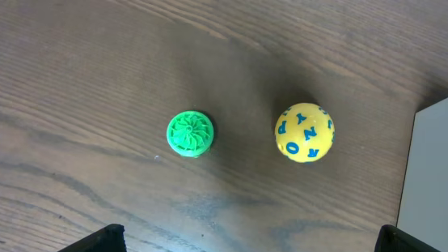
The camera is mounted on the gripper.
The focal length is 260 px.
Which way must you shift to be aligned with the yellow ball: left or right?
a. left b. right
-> b.
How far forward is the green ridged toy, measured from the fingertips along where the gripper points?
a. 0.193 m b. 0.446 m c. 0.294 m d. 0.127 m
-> a.
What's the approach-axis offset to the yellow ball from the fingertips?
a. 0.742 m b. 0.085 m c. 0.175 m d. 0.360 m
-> c.
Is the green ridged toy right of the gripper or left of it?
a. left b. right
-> a.
